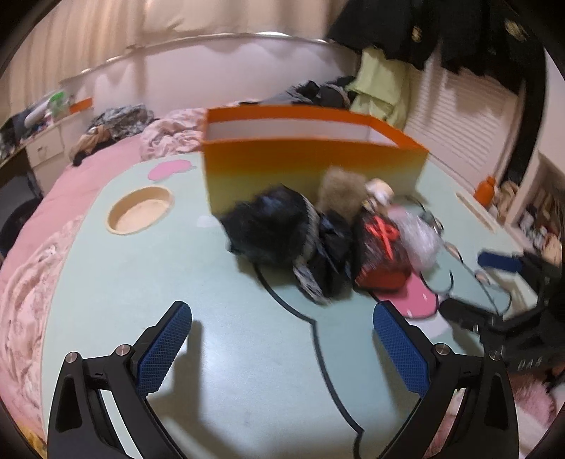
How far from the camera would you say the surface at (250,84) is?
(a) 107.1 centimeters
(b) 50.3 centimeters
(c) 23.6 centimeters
a

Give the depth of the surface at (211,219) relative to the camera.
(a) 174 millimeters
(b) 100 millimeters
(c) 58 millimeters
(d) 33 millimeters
a

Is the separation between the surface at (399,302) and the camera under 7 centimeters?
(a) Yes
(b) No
b

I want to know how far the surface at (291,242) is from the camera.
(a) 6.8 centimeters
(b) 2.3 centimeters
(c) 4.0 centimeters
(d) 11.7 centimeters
d

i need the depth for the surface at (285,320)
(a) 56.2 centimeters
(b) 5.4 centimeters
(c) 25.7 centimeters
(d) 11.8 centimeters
d

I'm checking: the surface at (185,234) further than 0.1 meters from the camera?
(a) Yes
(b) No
a

